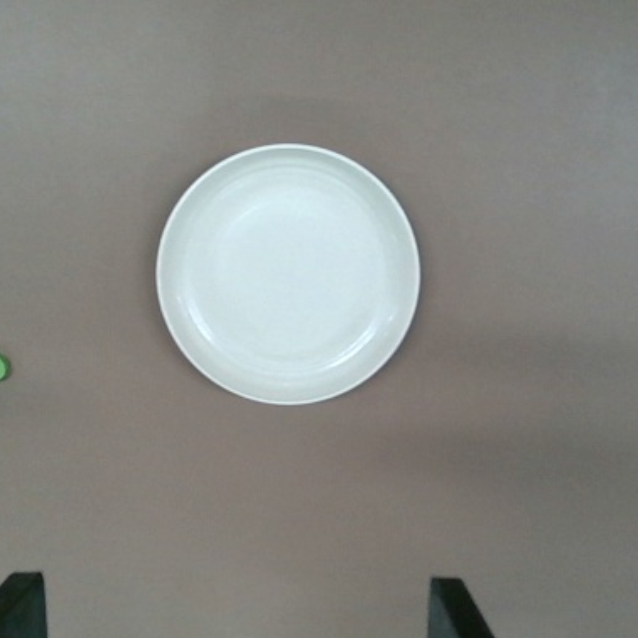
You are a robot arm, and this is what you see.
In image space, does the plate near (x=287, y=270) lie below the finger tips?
no
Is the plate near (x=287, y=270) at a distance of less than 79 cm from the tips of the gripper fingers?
yes
